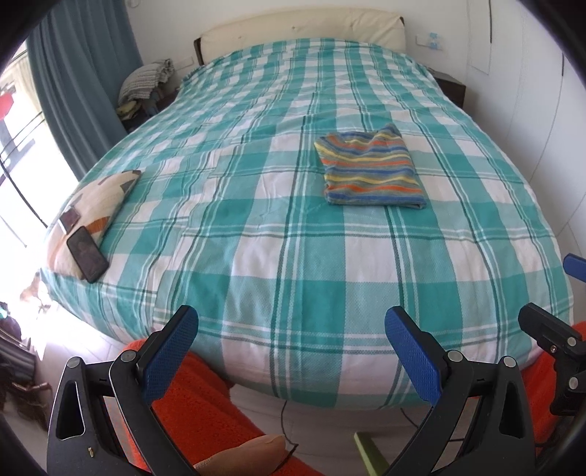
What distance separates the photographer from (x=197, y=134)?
71.1 cm

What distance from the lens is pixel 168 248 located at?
1.315ft

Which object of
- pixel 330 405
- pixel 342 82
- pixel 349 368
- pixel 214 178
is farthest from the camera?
pixel 342 82

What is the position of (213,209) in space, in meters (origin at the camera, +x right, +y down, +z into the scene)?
(-0.156, -0.068, 0.442)

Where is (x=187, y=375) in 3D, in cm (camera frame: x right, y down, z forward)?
(-13.0, 16.9, 23.0)

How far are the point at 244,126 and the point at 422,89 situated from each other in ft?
2.911

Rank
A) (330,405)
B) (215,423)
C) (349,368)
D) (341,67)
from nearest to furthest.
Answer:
(215,423)
(349,368)
(330,405)
(341,67)

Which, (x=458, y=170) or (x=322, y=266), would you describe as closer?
(x=322, y=266)

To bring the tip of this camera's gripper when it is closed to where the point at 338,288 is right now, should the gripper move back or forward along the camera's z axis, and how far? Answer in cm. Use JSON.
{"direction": "forward", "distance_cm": 17.3}

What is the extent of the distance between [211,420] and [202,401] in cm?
2.8

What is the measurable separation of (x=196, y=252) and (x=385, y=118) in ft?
2.052

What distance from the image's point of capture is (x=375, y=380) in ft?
0.814

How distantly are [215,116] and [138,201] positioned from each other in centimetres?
51.8

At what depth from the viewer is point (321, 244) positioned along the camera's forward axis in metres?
0.350

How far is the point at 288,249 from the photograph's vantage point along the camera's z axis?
1.165ft

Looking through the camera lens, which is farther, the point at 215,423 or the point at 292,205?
the point at 292,205

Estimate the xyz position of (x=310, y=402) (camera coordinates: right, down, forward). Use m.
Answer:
(0.032, 0.254, 0.293)

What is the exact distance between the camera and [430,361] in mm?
62

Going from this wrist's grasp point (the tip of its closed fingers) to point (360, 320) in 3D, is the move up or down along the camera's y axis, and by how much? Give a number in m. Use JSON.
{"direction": "down", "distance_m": 0.067}

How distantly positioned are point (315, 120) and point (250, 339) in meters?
0.590

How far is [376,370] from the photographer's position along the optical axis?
0.248 m

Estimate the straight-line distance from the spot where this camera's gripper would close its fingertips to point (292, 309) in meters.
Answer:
0.180

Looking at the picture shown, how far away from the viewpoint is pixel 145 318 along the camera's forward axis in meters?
0.325

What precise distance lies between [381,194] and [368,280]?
0.549ft

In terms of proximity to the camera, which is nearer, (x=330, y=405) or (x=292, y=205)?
(x=330, y=405)

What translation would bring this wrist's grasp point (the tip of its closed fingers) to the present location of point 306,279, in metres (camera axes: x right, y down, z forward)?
(0.024, 0.018, 0.190)

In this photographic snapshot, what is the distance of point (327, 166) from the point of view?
43.8cm
